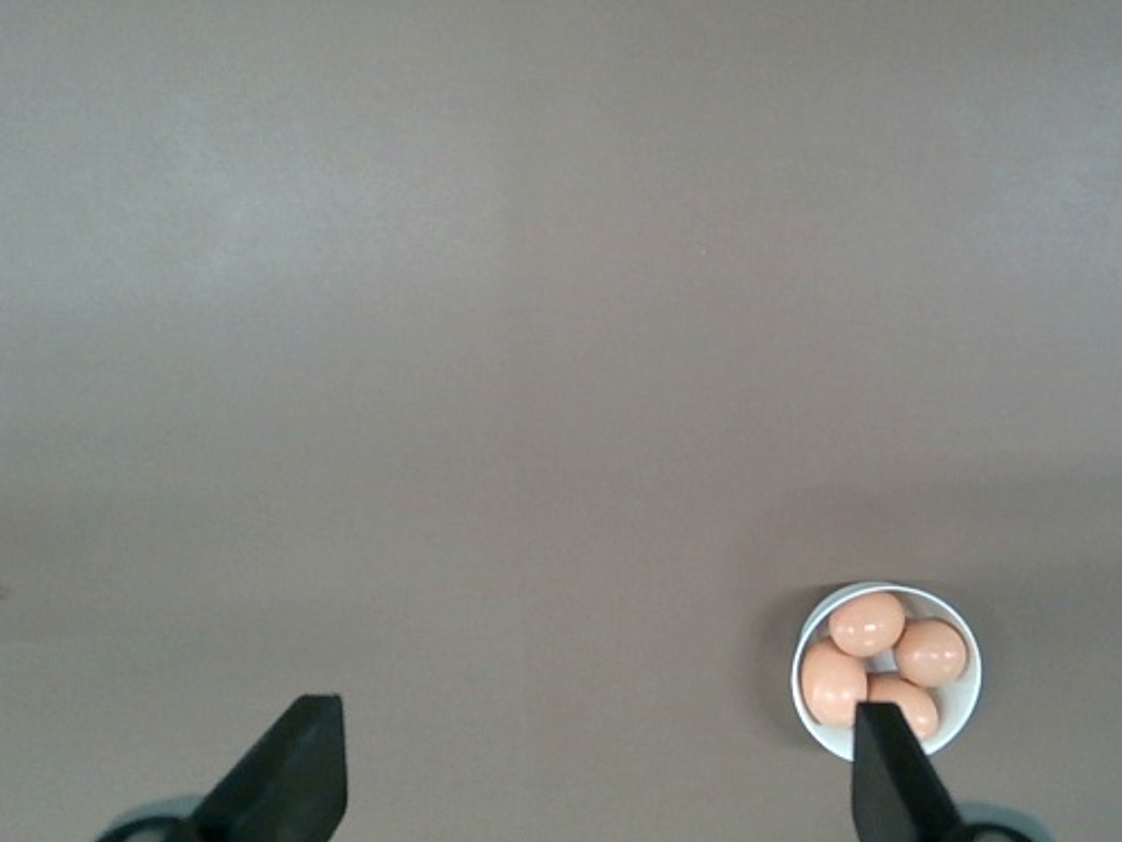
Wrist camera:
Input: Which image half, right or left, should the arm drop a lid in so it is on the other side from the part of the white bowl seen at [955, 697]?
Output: Left
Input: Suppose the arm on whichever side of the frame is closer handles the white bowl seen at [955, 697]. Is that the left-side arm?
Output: No
